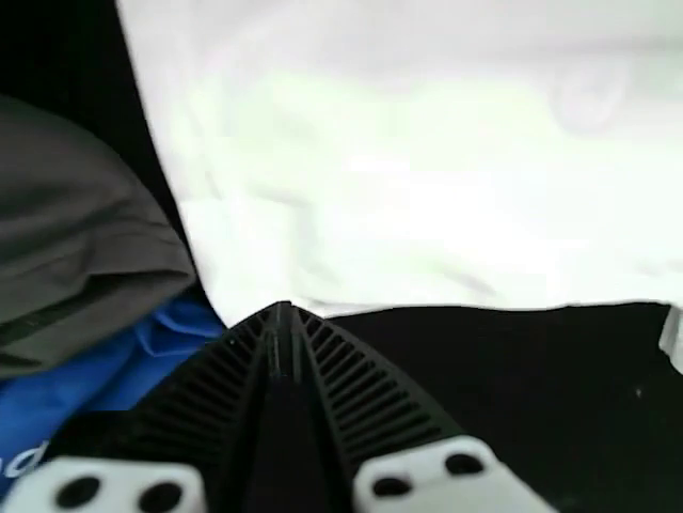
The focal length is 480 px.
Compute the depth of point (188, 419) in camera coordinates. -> 8.7 cm
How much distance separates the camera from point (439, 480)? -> 7.4 cm
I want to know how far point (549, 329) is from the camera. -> 22.3 cm
